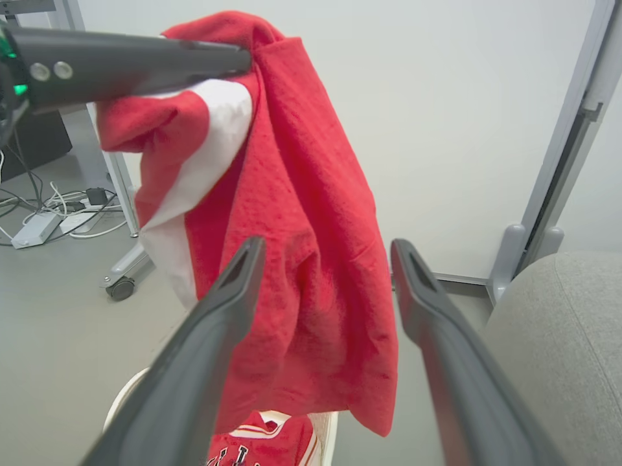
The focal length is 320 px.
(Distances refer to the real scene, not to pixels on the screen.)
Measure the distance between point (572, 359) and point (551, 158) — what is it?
43.3cm

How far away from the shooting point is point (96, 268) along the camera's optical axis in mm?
949

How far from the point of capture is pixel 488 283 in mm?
742

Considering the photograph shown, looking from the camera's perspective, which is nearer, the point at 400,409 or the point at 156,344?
the point at 400,409

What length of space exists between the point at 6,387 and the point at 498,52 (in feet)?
3.667

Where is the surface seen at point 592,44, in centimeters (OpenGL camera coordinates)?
(45.4, 30.5, -45.9)

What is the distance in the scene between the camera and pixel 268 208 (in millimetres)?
131

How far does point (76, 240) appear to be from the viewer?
42.63 inches

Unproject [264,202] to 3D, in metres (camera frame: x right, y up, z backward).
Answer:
(-0.019, 0.012, -0.130)

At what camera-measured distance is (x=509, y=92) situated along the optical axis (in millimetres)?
526

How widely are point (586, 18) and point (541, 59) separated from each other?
0.081 meters

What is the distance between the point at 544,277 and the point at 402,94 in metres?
0.391

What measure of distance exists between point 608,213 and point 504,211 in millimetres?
201

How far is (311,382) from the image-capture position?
0.169 meters

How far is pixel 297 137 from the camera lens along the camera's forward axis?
134 millimetres

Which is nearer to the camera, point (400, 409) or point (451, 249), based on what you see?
point (400, 409)

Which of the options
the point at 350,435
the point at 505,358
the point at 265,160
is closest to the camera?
the point at 265,160

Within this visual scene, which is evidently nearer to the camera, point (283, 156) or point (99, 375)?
point (283, 156)

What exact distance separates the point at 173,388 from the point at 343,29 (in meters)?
0.625

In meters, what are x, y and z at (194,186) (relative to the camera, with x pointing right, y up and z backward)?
(-0.047, 0.019, -0.130)

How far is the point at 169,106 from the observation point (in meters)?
0.108

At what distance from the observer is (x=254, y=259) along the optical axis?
0.094 meters

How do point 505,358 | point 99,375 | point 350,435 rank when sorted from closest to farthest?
point 505,358 < point 350,435 < point 99,375
